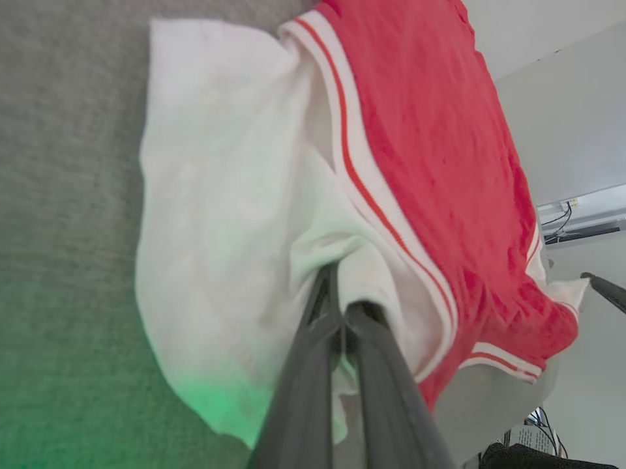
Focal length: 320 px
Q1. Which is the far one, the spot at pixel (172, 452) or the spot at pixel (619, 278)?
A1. the spot at pixel (619, 278)

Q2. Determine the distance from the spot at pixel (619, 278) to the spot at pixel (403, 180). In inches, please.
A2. roughly 49.8 inches

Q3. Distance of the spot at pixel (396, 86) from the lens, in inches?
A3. roughly 6.3 inches

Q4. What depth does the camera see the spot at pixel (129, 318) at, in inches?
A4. roughly 3.3 inches

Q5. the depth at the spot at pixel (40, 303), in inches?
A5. roughly 2.9 inches

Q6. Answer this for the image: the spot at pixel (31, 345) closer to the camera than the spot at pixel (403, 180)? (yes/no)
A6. yes

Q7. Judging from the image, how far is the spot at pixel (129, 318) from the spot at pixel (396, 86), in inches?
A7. roughly 6.0 inches

